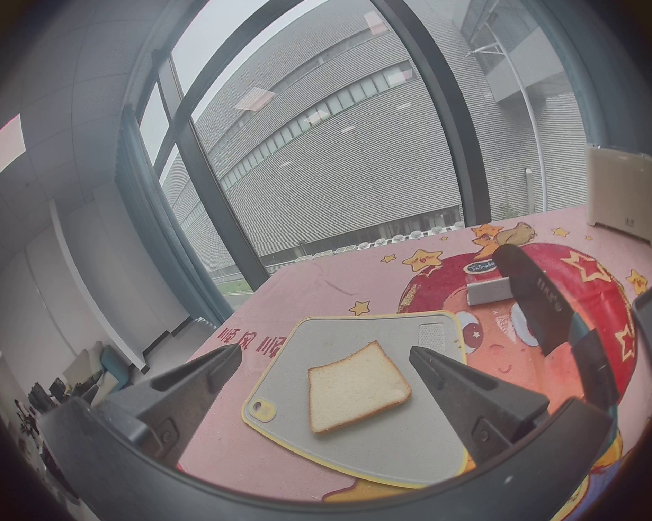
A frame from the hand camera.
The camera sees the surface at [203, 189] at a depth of 1.081 m.
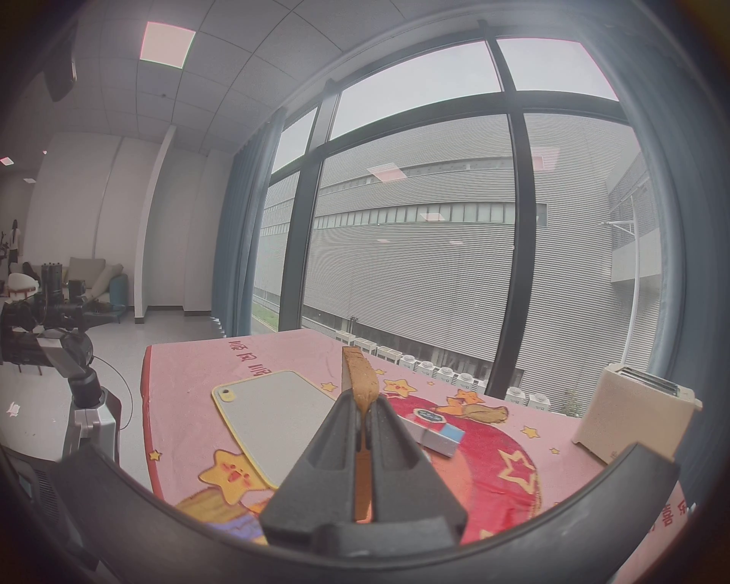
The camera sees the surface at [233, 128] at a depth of 1.988 m.
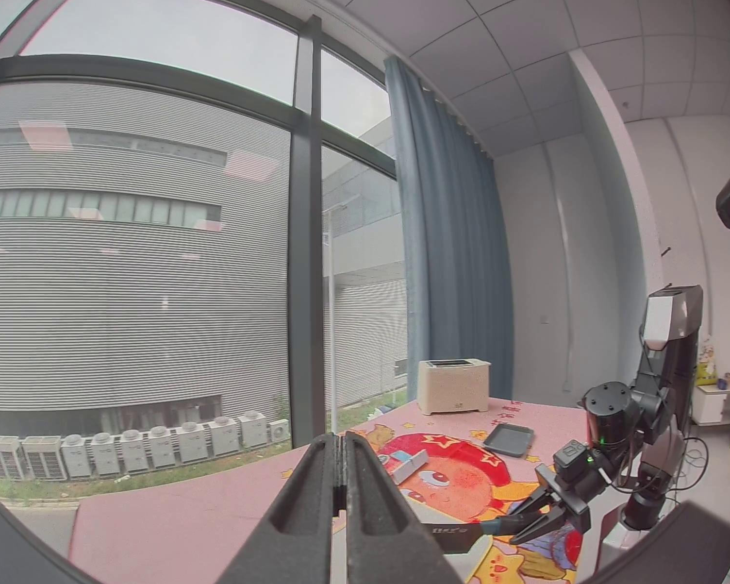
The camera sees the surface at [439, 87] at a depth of 1.813 m.
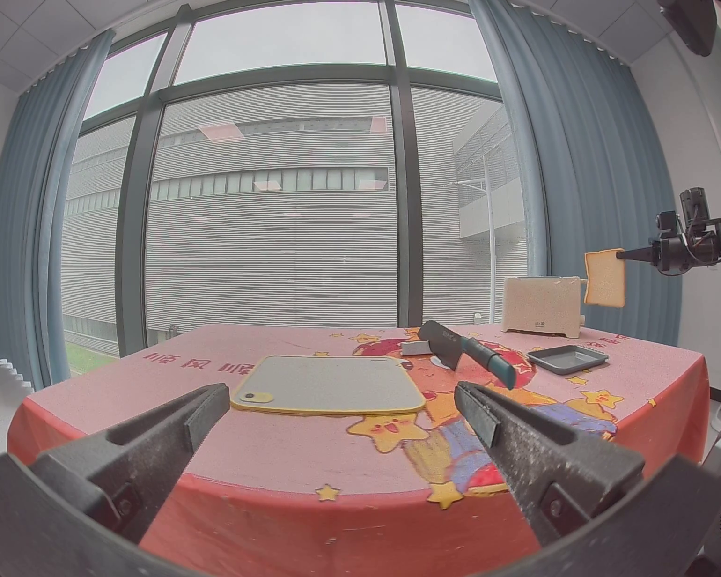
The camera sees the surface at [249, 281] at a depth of 1.133 m.
